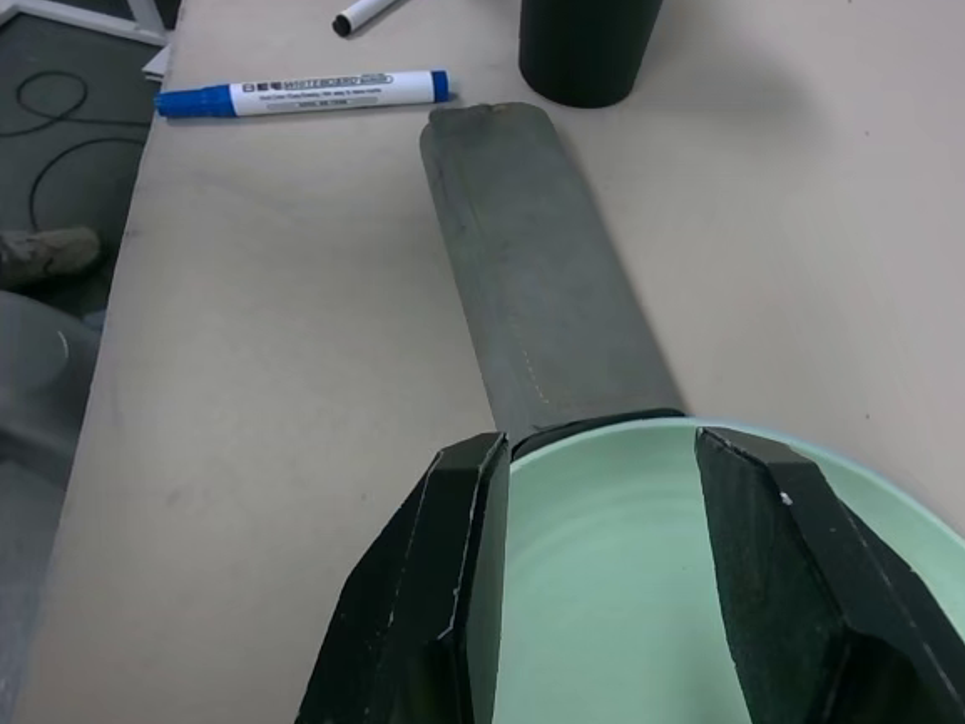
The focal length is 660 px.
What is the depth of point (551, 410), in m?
0.175
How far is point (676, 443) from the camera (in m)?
0.179
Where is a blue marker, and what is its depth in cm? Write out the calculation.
Location: (303, 97)
Opposite edges: (156, 106), (449, 85)
Size in the image = √((449 − 156)² + (106 − 85)²) = 294 px
Actual size ≈ 11.3 cm
Distance from the camera = focal length × actual size / size in the image = 660 × 11.3 / 294 = 25.4 cm
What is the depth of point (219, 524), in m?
0.175
